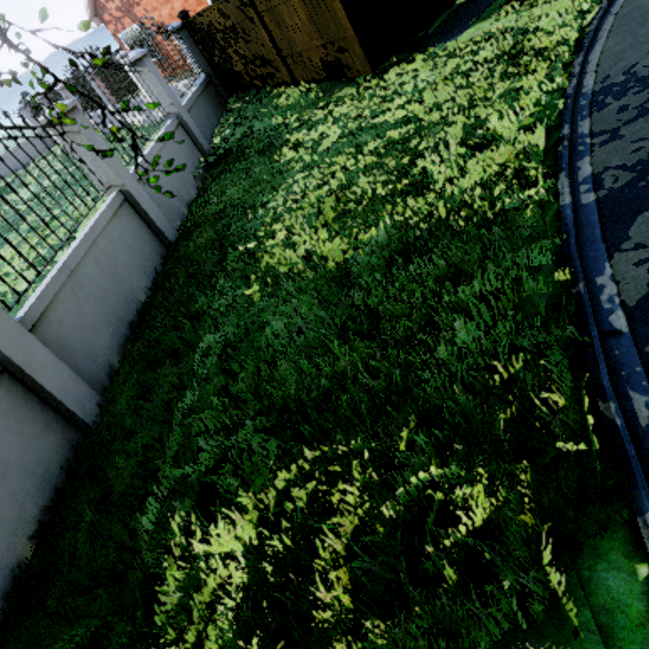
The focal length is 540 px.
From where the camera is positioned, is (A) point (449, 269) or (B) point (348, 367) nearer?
(B) point (348, 367)

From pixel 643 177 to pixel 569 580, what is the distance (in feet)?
11.5

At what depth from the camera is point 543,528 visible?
2.94 meters

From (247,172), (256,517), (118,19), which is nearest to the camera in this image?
(256,517)

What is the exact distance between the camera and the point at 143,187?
8904 millimetres

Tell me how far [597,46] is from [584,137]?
2555 mm

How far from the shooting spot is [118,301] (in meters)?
7.29

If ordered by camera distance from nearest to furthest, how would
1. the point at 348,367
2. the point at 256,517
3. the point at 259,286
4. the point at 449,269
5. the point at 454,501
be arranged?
the point at 454,501 → the point at 256,517 → the point at 348,367 → the point at 449,269 → the point at 259,286

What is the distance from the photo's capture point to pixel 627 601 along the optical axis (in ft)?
8.34

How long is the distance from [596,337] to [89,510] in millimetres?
4309

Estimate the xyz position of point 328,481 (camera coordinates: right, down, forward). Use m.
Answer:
(0.05, 0.99, 3.64)

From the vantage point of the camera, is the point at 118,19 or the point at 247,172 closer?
the point at 247,172

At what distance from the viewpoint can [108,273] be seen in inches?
288

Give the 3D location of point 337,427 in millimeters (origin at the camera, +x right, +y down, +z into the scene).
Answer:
(116, 730, 4075)

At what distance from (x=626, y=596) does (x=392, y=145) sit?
626cm

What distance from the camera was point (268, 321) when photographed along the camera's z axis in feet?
18.4

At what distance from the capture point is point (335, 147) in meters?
8.61

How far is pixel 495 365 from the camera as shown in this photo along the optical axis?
3902mm

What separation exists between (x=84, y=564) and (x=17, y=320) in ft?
8.49

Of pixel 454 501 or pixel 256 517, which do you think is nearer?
pixel 454 501

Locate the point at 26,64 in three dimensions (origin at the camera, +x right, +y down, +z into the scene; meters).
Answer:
(-2.90, -2.58, 5.34)

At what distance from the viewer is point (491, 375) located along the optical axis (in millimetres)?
3731

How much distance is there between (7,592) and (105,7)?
862 inches
